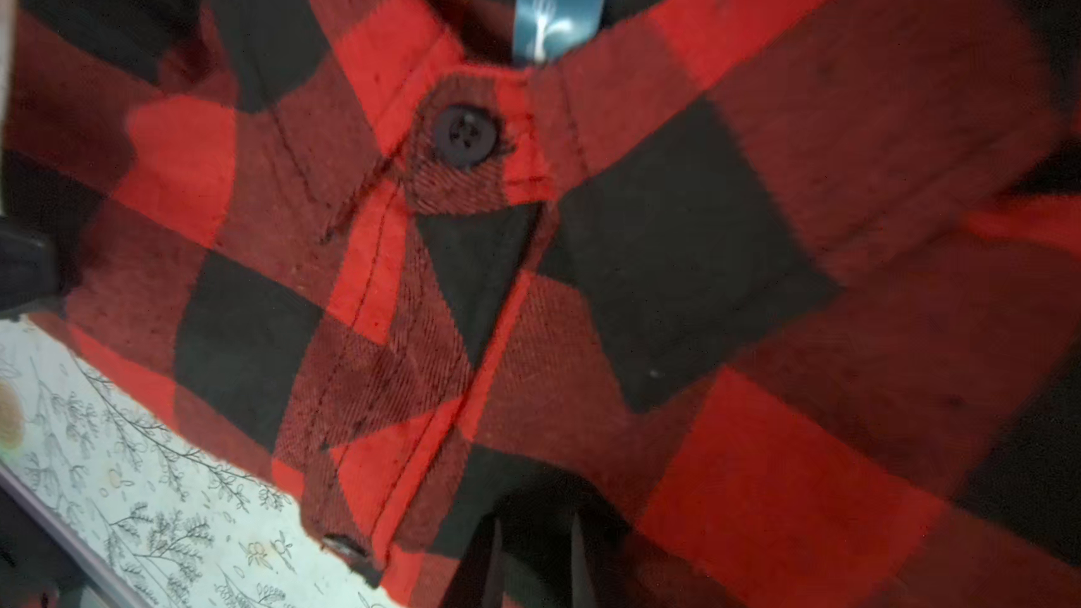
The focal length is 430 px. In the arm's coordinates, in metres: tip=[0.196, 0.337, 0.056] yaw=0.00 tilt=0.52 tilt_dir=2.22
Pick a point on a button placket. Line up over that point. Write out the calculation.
Button placket: pixel (463, 135)
Where the gripper would land: (531, 541)
Error right in the picture ≈ -0.009 m
Error up in the picture ≈ 0.080 m
Picture right, in the arm's axes = (cos(yaw), sin(yaw)) = (cos(0.00), sin(0.00)) = (1.000, 0.000)
Picture up, in the arm's axes = (-sin(yaw), cos(yaw)) = (0.000, 1.000)
Move = error right × picture right + error up × picture up = -0.009 × (1.000, 0.000) + 0.080 × (0.000, 1.000) = (-0.009, 0.080) m
Goal = tip + move = (0.196, 0.337) + (-0.009, 0.080) = (0.187, 0.417) m
Length of the move = √((-0.009)² + 0.080²) = 0.081 m
Lined up before the move (within 0.02 m)? 0.081 ≥ 0.02, so no
